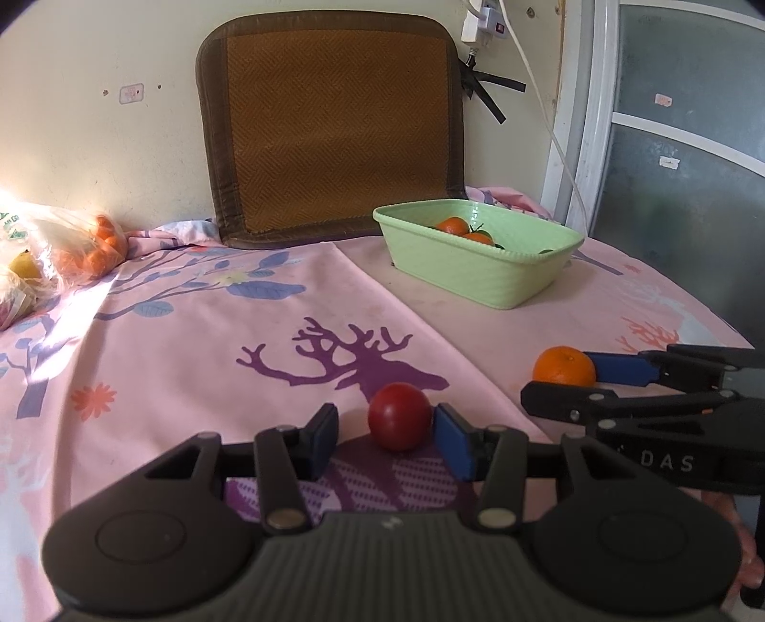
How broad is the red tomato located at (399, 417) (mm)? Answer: About 27 millimetres.
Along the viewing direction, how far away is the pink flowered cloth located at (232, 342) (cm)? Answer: 21.3 centimetres, roughly.
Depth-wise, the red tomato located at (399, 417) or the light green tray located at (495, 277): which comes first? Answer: The red tomato is closer to the camera.
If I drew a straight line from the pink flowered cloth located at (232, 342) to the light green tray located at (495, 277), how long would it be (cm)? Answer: approx 19.0 centimetres
